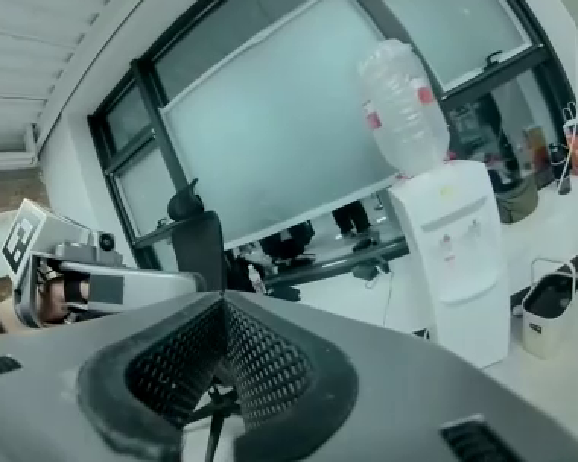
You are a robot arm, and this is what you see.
Range to the surface at 308,143, in cm?
~137 cm
How far away from the viewer does the surface at 57,169 sit, in cm?
~166 cm
I'm wondering how far the surface at 35,219 is from the surface at 107,0. In cm, please.
~214 cm
Does the surface at 107,0 appear deeper in the image than the surface at 242,341?
yep
How far away does the surface at 145,94 sit from the point where this was shot, in cm?
~139 cm
Estimate the true distance between the surface at 308,143 and the surface at 57,169. In cm, please.
~270 cm
Is it the case that the surface at 35,219 is closer to the camera than the surface at 55,160?
yep
